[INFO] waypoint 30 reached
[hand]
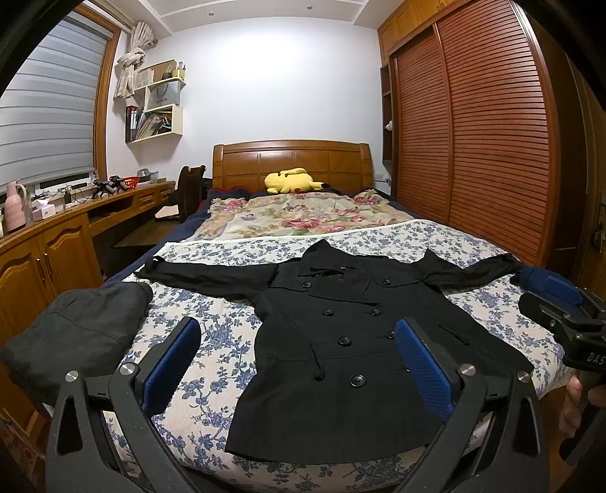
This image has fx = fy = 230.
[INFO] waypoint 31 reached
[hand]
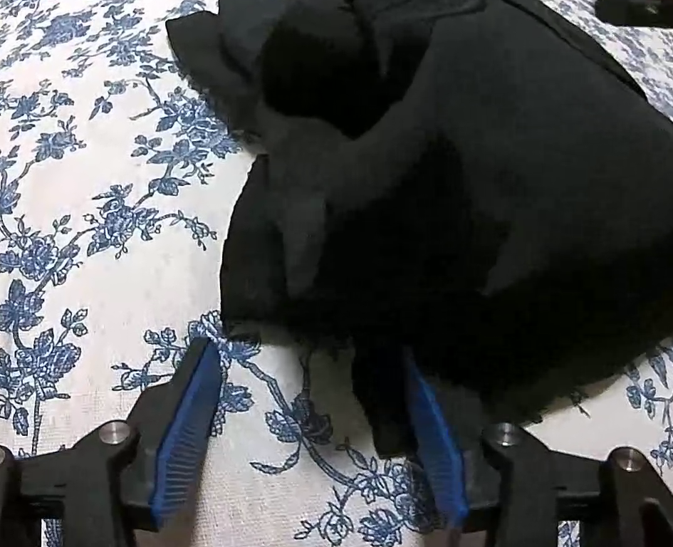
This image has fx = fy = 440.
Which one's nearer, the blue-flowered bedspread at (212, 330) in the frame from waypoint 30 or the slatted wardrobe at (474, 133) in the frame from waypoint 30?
In the depth comparison of the blue-flowered bedspread at (212, 330) in the frame from waypoint 30 and the slatted wardrobe at (474, 133) in the frame from waypoint 30, the closer one is the blue-flowered bedspread.
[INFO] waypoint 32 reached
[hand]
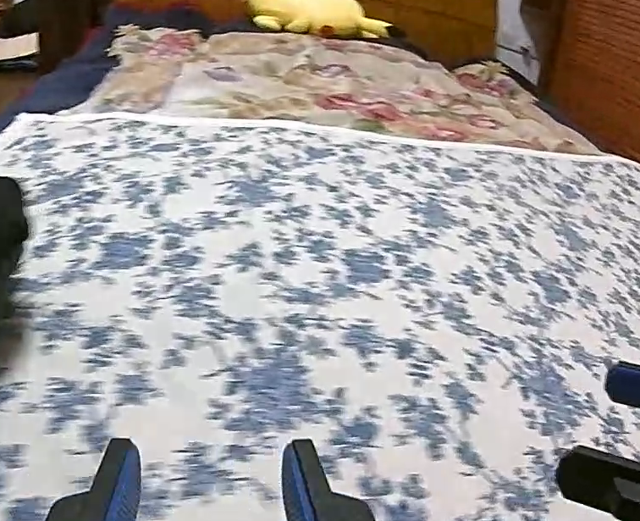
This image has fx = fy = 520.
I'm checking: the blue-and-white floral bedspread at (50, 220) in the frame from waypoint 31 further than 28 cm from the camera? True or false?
false
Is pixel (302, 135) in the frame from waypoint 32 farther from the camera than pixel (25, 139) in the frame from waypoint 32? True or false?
true
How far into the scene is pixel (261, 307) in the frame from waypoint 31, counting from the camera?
The range from the camera to pixel (261, 307) in the frame from waypoint 31 is 12.8 cm.
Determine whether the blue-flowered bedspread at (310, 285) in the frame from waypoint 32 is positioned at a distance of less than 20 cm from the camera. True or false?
false
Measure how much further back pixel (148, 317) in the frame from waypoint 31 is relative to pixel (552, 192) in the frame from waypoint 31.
From the viewpoint, pixel (148, 317) in the frame from waypoint 31 is farther than pixel (552, 192) in the frame from waypoint 31 by approximately 3.7 cm.
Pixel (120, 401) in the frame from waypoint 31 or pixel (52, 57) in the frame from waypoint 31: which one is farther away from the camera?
Out of pixel (120, 401) in the frame from waypoint 31 and pixel (52, 57) in the frame from waypoint 31, the one further from the camera is pixel (52, 57) in the frame from waypoint 31.
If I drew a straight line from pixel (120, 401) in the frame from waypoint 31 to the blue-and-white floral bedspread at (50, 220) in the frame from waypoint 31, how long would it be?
The distance of pixel (120, 401) in the frame from waypoint 31 from the blue-and-white floral bedspread at (50, 220) in the frame from waypoint 31 is about 9.1 cm.
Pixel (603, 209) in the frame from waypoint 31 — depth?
The depth of pixel (603, 209) in the frame from waypoint 31 is 9.6 cm.
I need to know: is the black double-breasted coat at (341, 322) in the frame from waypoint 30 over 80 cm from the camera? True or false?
false
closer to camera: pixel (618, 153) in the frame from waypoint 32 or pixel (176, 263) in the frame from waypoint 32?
Pixel (618, 153) in the frame from waypoint 32 and pixel (176, 263) in the frame from waypoint 32 differ in depth, and the closer of them is pixel (176, 263) in the frame from waypoint 32.
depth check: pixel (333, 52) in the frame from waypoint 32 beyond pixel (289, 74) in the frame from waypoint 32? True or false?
true
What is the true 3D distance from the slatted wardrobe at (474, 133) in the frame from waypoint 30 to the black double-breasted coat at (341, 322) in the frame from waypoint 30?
The distance of the slatted wardrobe at (474, 133) in the frame from waypoint 30 from the black double-breasted coat at (341, 322) in the frame from waypoint 30 is about 113.3 cm.
